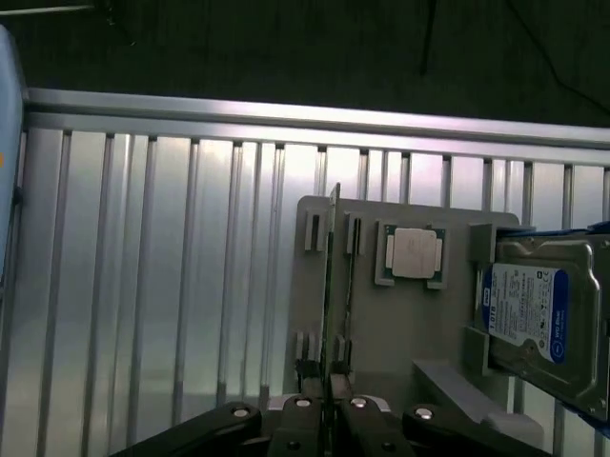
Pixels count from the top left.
Input: The grey parts holder at (381, 325) is how far from the camera?
Options: 356.7 centimetres | 34.0 centimetres | 163.0 centimetres | 74.5 centimetres
Output: 34.0 centimetres
Input: Which one is deeper in the image, the rail at (287, 113) or the blue-labelled hard drive at (538, 319)?
Options: the blue-labelled hard drive | the rail
Output: the rail
Input: Guess how far the silver processor at (412, 251) is from the lens.
Options: 15.1 centimetres | 33.0 centimetres
Output: 33.0 centimetres
